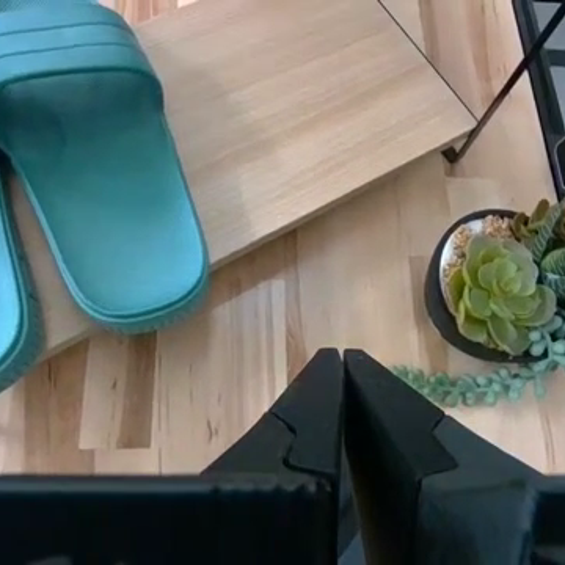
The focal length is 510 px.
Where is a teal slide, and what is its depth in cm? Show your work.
Pixel: (68, 96)
Edges: (25, 186), (162, 114)
Apparent size = sqrt((162 - 25)^2 + (186 - 114)^2) = 155 px
Real size ≈ 8.9 cm
Depth = focal length * real size / apparent size = 510 * 8.9 / 155 = 29.3 cm
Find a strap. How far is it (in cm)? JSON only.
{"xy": [68, 40], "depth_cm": 28.8}
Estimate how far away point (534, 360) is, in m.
0.33
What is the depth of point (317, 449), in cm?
6.3
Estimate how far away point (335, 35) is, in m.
0.39
